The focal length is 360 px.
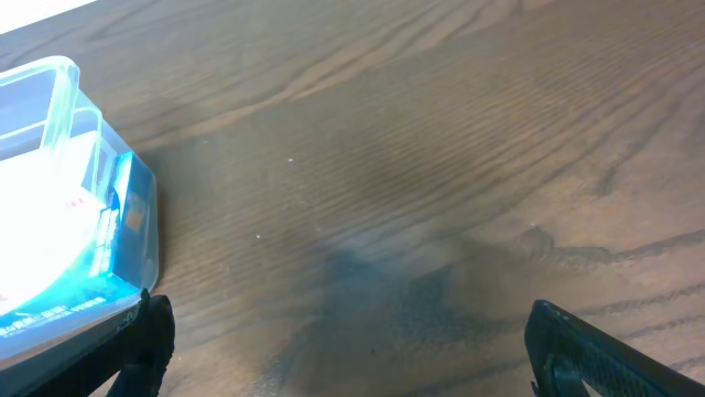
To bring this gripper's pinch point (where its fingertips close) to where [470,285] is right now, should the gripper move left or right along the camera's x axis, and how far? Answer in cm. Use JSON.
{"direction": "right", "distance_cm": 6.6}

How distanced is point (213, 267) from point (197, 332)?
4.0cm

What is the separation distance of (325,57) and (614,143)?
233 mm

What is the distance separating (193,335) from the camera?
0.205 m

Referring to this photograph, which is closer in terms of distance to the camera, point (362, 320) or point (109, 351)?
point (109, 351)

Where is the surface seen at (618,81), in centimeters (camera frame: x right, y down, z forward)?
(19.1, -8.2, 25.1)

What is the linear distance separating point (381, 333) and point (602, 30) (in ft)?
0.955

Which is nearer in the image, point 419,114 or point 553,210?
point 553,210

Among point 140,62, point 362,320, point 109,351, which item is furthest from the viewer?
point 140,62

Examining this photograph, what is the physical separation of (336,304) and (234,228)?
0.090 metres

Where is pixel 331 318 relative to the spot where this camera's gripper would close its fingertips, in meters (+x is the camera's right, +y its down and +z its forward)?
(-0.010, 0.032, 0.102)

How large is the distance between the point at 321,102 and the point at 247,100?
2.68 inches

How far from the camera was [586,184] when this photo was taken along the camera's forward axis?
0.697 feet

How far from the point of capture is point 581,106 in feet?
0.804

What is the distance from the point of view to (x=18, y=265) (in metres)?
0.214

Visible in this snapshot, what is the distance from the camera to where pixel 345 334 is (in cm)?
19.1

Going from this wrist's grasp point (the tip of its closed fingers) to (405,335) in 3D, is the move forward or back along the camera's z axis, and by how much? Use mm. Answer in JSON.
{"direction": "forward", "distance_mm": 90}

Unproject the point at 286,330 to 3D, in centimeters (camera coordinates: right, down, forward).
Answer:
(-3.4, 7.4, 19.7)

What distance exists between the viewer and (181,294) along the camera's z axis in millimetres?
221

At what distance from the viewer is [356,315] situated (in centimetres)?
19.5

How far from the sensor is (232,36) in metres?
0.371

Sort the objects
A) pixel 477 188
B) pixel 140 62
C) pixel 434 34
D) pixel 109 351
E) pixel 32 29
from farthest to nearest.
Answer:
1. pixel 32 29
2. pixel 140 62
3. pixel 434 34
4. pixel 477 188
5. pixel 109 351

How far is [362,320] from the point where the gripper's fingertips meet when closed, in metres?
0.104

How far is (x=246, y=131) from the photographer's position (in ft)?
0.950

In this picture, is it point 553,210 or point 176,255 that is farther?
point 176,255

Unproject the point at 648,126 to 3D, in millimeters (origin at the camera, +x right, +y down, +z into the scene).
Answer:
(192, -45, 227)

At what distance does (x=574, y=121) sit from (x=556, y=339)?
8.09 inches
